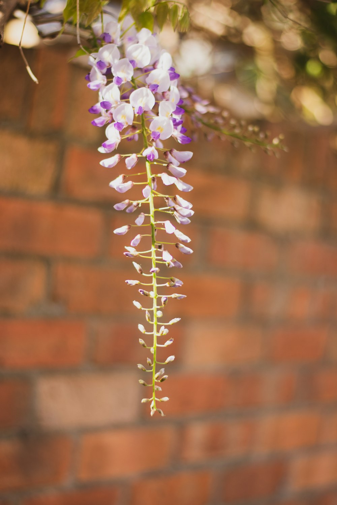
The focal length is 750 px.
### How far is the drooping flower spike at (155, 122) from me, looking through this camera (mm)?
661 mm

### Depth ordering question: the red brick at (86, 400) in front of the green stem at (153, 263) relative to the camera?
no

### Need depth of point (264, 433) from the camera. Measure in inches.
47.2 in

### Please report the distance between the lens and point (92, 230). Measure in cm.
96.9 cm

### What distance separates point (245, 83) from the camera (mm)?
1164 mm

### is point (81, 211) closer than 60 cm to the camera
no

